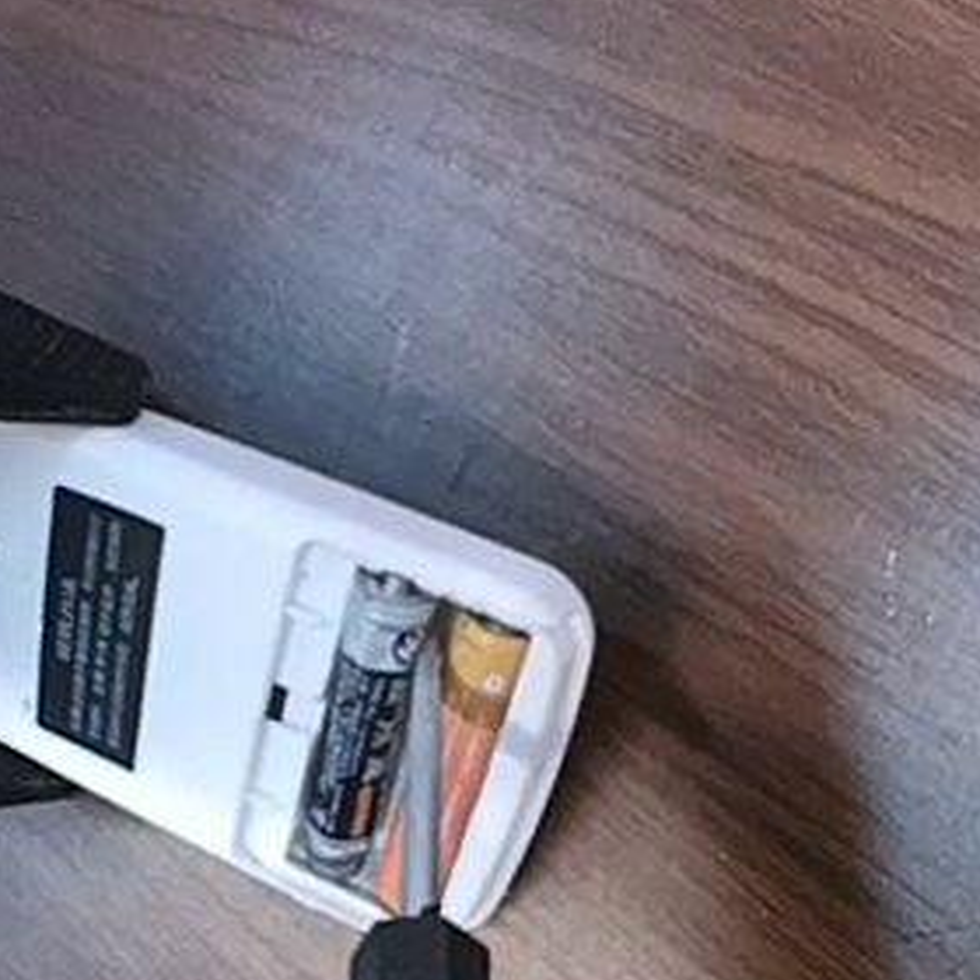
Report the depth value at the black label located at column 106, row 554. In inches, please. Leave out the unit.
5.7
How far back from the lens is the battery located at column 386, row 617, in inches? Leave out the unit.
5.3
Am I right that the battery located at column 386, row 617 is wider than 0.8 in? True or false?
False
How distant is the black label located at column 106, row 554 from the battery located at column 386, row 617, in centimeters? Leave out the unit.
3.7
